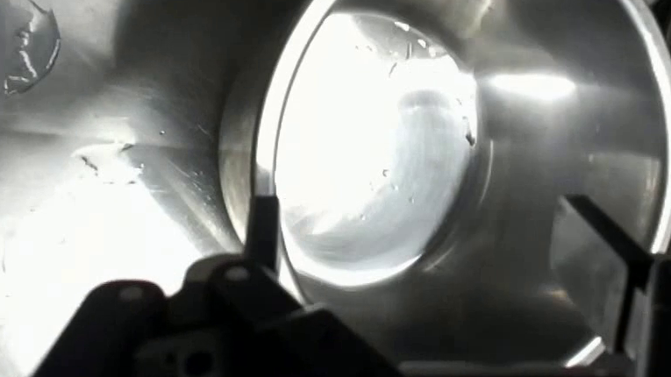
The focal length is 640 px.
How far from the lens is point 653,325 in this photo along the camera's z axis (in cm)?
10.3

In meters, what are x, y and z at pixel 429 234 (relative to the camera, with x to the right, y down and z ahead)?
(0.053, 0.026, 0.370)

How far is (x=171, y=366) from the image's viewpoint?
11.2 centimetres

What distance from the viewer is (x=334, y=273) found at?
350mm

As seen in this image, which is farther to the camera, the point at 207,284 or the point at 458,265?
the point at 458,265

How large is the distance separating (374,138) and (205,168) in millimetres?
95

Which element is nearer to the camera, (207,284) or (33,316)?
(207,284)

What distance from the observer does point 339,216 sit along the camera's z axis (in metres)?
0.356

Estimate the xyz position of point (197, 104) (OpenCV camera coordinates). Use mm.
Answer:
(-72, -44, 331)

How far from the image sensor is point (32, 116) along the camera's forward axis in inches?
11.79

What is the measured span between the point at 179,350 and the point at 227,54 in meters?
0.245

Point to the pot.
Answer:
[545, 14]

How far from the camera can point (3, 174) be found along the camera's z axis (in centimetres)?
29.8

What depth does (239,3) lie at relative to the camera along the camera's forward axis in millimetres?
333

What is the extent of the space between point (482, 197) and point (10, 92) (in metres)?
0.248

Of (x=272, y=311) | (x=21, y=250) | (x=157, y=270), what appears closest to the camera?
(x=272, y=311)

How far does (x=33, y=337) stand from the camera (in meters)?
0.313

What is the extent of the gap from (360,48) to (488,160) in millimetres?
94
